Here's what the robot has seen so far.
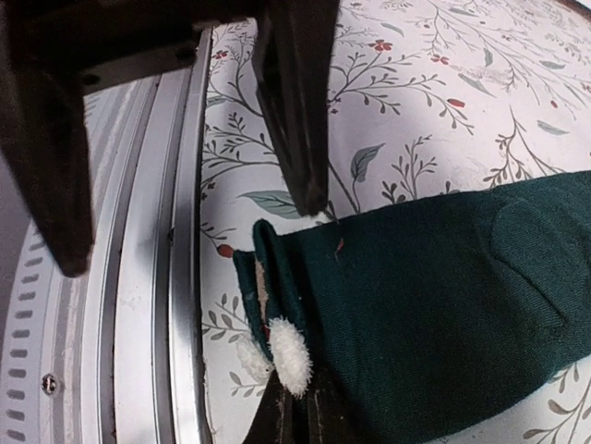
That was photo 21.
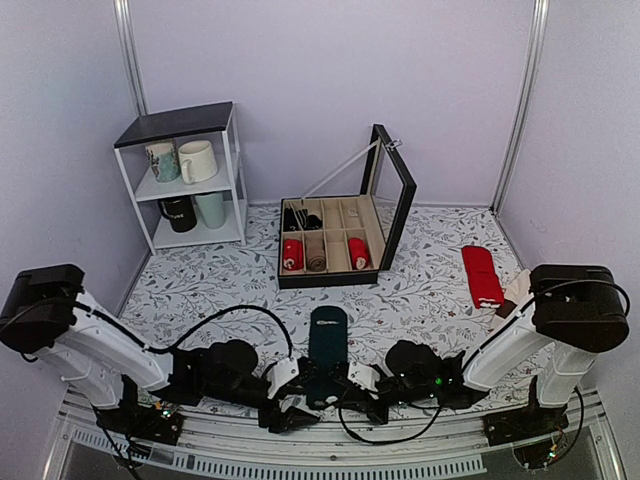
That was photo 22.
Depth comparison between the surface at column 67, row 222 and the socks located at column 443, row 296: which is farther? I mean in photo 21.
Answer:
socks located at column 443, row 296
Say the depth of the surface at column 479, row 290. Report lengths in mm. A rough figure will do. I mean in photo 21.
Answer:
97
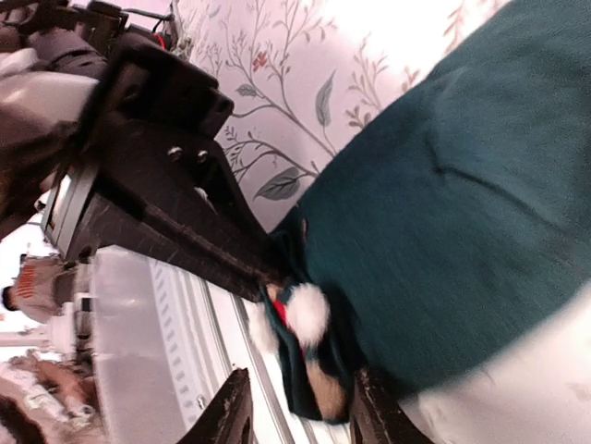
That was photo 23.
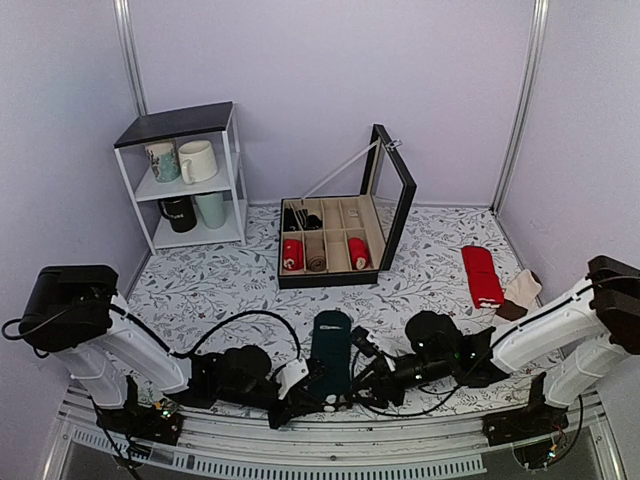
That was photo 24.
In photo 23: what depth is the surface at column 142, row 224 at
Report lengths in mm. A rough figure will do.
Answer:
104
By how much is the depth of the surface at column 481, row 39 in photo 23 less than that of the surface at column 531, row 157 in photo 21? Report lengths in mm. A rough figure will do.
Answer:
58
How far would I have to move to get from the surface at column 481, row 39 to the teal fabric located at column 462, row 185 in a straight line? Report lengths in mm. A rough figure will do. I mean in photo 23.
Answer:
52
